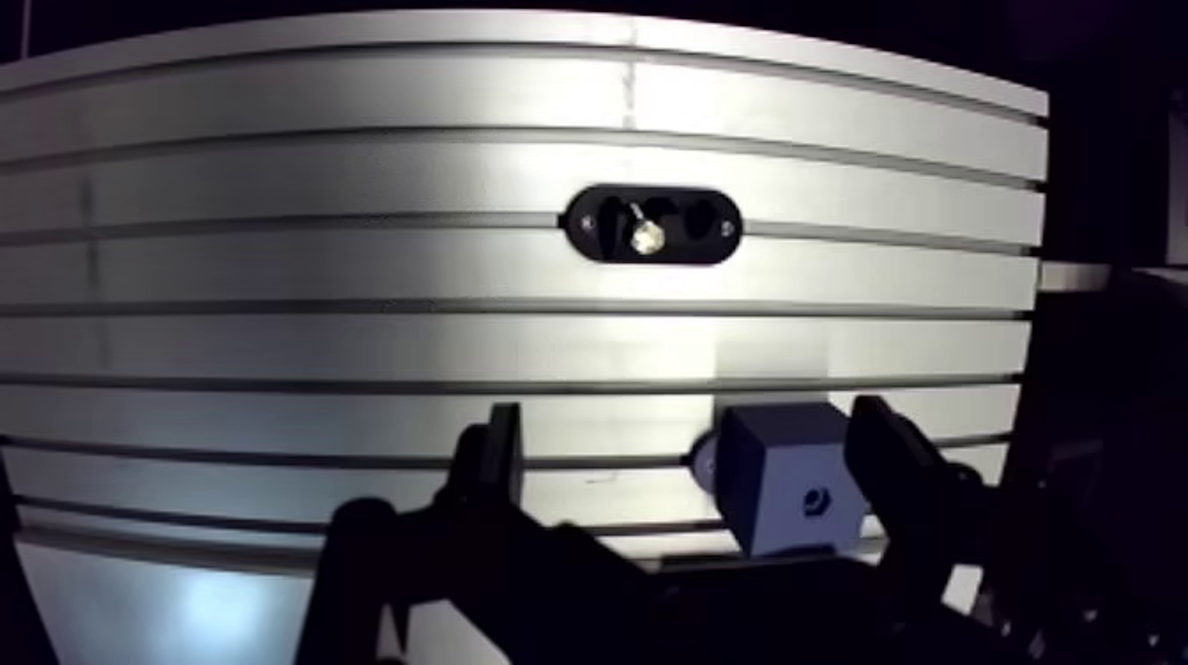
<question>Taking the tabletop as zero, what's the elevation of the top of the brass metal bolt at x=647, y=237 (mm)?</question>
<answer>54</answer>
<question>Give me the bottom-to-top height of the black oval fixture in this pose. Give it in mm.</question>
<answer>53</answer>
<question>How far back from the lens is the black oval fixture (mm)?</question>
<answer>375</answer>
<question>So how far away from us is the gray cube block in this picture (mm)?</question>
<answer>361</answer>
